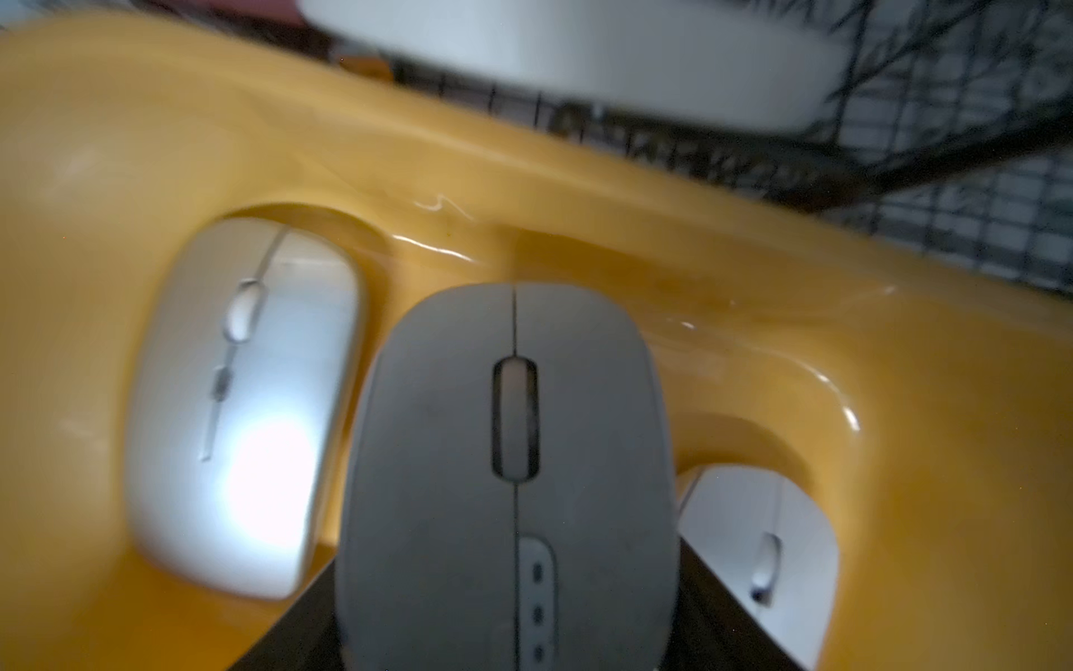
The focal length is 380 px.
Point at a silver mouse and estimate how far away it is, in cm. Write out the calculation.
Location: (245, 407)
Edges: (196, 583), (278, 224)
Apparent span = √((278 - 196)² + (583 - 224)²) = 368 px
Actual span ≈ 10.2 cm
Distance = focal length · actual span / apparent span = 380 · 10.2 / 368 = 10.5 cm
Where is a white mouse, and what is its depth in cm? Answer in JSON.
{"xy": [761, 551], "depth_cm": 11.0}
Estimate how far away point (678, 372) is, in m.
0.124
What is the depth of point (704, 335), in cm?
12.0
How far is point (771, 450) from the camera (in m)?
0.127
